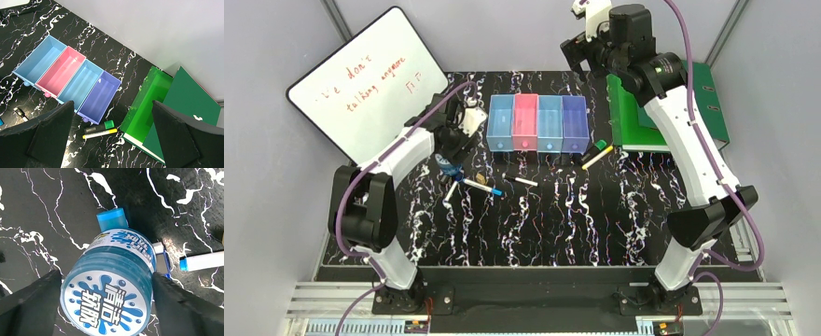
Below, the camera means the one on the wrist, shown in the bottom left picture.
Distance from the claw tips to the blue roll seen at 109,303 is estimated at 0.020 metres.
